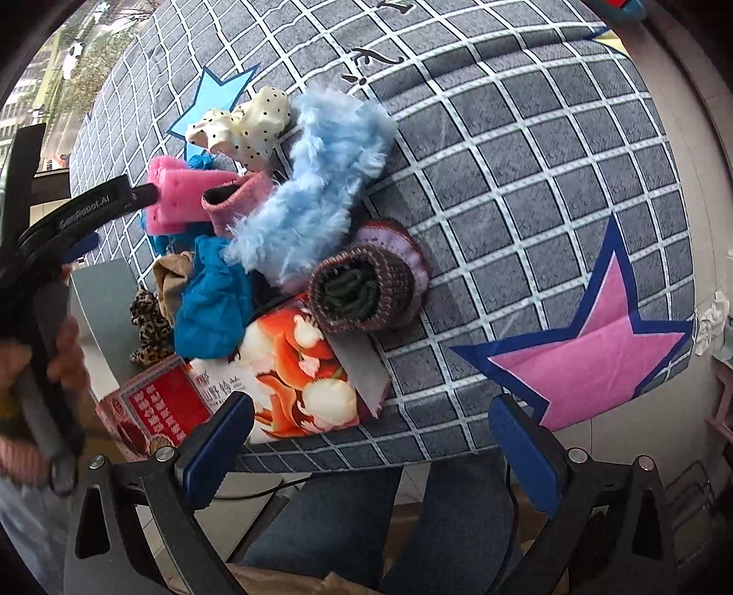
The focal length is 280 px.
* **pink foam sponge (x, y):** 183,197
* **distant one of the small leopard print scrap, the spot at pixel 374,149:** the small leopard print scrap
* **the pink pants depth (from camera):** pink pants not visible
* **white dotted cloth in frame:** yep
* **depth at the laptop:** not visible
